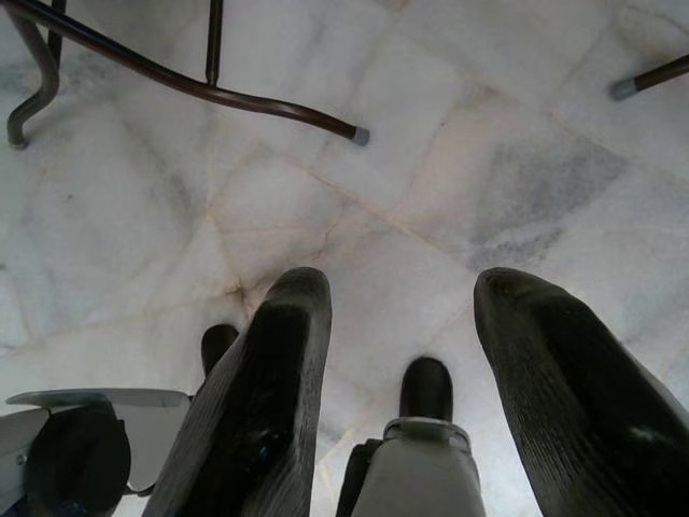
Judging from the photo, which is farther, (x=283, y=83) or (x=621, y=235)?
(x=283, y=83)

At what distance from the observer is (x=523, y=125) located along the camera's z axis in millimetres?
646

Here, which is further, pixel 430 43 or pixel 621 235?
pixel 430 43

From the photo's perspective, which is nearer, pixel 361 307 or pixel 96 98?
pixel 361 307

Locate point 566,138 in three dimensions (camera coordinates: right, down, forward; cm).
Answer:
(32.3, -17.5, 63.4)

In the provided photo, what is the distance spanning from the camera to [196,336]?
2.236 feet

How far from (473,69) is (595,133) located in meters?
0.20

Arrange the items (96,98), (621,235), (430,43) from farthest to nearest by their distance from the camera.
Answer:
(96,98) > (430,43) > (621,235)

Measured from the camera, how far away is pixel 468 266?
24.88 inches

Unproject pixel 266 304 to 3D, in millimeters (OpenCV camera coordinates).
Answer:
(-14, 8, 77)

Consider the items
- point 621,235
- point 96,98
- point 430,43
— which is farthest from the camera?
point 96,98

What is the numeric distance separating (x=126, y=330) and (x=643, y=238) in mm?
788

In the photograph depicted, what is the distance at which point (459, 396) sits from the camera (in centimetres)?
61.1

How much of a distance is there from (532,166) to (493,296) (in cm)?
61.3

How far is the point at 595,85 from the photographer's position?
0.64 metres

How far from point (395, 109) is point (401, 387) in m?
0.42

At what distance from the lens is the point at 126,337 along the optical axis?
0.70 meters

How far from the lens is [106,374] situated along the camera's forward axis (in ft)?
2.29

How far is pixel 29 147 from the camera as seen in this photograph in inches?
31.75

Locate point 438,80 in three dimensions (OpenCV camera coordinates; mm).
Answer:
(145, -277, 675)

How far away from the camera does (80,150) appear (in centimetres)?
78.1

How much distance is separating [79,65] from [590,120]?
2.953ft

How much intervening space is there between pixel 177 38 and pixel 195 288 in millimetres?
457
